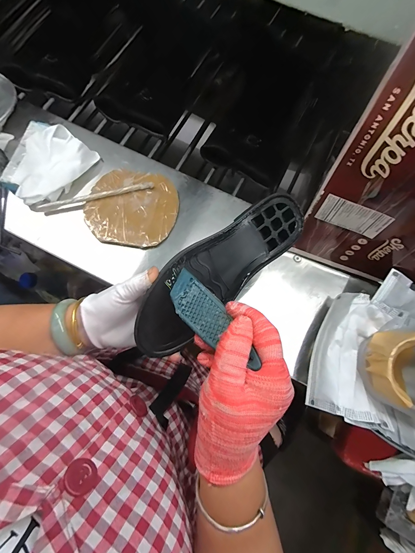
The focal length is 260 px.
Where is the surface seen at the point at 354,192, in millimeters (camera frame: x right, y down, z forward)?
(170, -98, 302)

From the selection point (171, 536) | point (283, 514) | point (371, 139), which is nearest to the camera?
point (171, 536)

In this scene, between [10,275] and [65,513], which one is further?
[10,275]

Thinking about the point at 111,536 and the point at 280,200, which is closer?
the point at 111,536

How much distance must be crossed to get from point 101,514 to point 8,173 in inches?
19.71

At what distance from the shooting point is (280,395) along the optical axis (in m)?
0.182

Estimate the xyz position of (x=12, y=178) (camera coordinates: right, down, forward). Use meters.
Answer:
(-0.326, -0.165, 0.434)

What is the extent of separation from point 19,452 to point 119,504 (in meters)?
0.085

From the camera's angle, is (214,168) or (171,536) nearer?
(171,536)

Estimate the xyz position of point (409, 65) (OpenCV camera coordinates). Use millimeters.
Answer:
(156, -163, 201)

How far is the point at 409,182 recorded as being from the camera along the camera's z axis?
10.37 inches

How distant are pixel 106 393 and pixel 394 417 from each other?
368mm

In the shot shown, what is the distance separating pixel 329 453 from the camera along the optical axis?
0.874 metres

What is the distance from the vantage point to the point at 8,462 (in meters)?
0.178

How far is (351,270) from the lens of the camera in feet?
1.384

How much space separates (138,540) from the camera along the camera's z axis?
191 millimetres

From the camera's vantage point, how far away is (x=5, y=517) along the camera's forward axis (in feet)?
0.542

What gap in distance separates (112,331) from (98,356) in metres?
0.124

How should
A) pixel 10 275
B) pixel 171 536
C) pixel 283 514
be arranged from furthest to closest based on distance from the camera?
1. pixel 283 514
2. pixel 10 275
3. pixel 171 536

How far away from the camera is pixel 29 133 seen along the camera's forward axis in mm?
462

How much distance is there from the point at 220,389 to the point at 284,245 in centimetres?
18.3

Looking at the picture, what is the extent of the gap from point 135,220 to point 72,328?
210mm

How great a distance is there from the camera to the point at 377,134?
0.243 m
